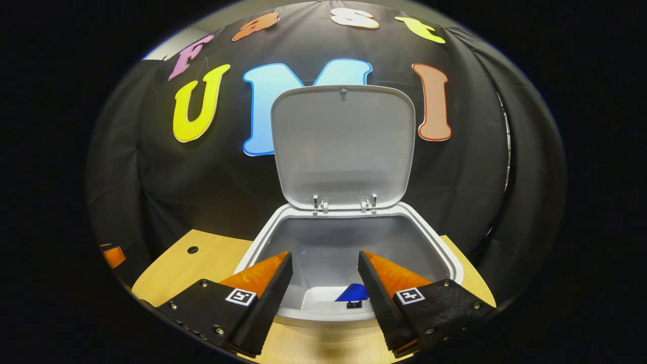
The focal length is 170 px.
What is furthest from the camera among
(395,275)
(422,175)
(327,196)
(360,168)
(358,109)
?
(422,175)

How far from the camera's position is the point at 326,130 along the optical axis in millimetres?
185

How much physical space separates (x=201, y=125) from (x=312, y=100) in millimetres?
418

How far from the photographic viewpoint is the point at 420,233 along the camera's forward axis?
0.16 m

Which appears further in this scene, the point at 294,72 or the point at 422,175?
the point at 422,175

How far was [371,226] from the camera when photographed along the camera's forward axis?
0.802 feet

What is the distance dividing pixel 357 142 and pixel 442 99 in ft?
1.34

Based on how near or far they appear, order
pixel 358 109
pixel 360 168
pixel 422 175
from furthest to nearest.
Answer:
1. pixel 422 175
2. pixel 360 168
3. pixel 358 109

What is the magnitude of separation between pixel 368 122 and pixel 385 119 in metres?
0.02

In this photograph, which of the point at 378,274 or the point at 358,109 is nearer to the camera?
the point at 378,274

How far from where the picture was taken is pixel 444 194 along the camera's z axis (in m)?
0.44

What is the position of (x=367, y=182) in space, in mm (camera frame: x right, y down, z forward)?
(58, -7, 218)

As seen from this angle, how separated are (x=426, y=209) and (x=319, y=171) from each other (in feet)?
1.44

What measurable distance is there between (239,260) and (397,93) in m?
0.61

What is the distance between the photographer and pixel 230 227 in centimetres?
50.9

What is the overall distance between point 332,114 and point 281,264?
18.6 cm

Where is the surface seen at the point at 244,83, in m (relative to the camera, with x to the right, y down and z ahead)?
(-0.221, -0.323, 0.309)

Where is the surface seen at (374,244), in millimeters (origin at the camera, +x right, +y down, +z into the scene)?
(89, 118, 267)

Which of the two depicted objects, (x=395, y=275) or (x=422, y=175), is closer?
(x=395, y=275)

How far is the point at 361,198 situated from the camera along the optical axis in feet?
0.76

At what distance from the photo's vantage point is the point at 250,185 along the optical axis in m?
0.43

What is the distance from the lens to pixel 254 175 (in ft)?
1.35

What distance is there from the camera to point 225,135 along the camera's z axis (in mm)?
364
